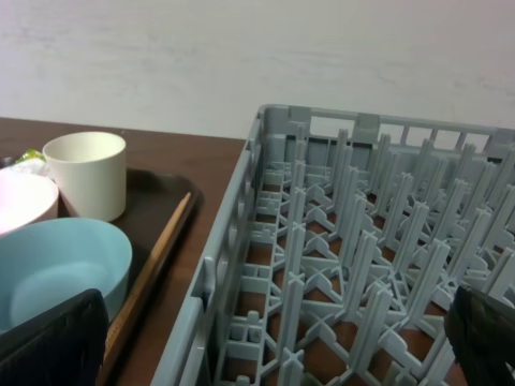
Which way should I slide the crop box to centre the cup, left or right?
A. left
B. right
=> A
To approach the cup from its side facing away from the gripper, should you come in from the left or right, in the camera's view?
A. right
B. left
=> B
